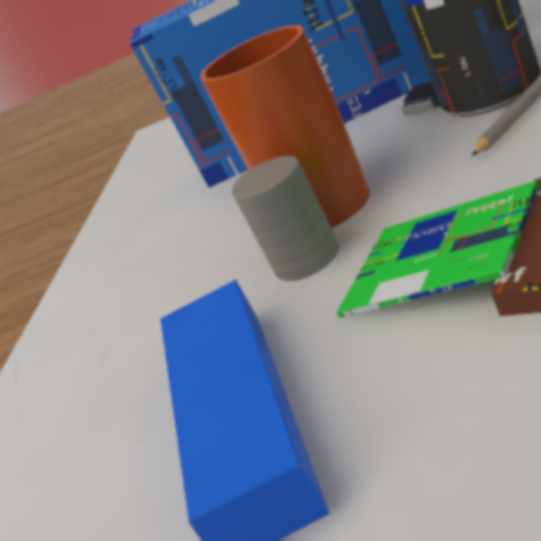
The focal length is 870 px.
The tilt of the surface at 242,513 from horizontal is 90 deg.
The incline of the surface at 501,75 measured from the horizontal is 90 deg.
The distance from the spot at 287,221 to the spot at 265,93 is 0.069 m.
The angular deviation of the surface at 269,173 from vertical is 90 deg.
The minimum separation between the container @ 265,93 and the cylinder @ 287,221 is 0.006 m.
